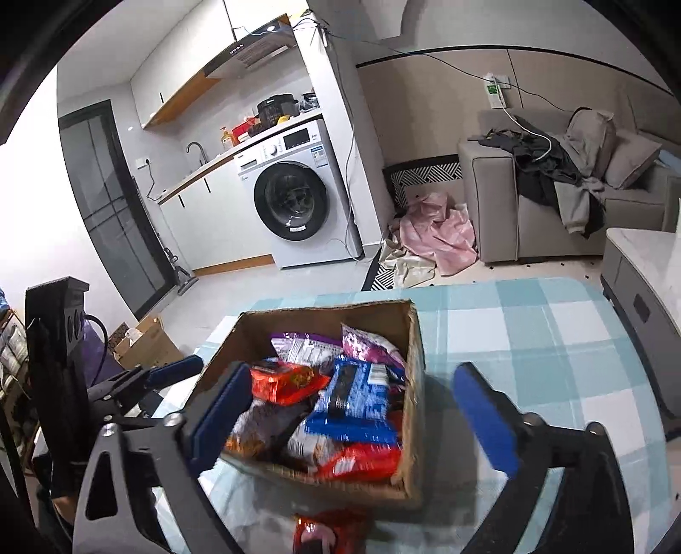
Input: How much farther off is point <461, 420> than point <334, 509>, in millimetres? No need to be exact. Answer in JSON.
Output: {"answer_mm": 49}
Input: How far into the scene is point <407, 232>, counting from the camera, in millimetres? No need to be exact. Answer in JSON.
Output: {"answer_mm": 1673}
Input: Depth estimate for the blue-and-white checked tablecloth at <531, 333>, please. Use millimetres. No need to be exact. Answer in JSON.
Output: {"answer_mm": 287}
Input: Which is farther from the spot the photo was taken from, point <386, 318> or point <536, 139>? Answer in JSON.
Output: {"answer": "point <536, 139>"}
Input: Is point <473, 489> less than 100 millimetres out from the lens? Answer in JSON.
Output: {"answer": false}
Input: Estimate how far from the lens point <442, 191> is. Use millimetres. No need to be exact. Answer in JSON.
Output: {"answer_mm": 1765}
